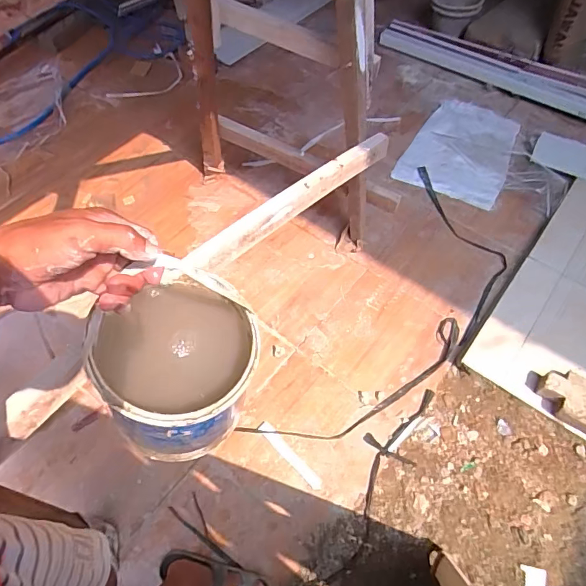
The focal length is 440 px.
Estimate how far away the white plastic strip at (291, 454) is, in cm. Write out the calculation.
Edges: (260, 424), (320, 489)
Actual size ≈ 23.6 cm
Size in pixels = √((320 − 260)² + (489 − 424)²) = 88 px
Distance = focal length × actual size ÷ size in pixels = 440 × 23.6 ÷ 88 = 118.0 cm
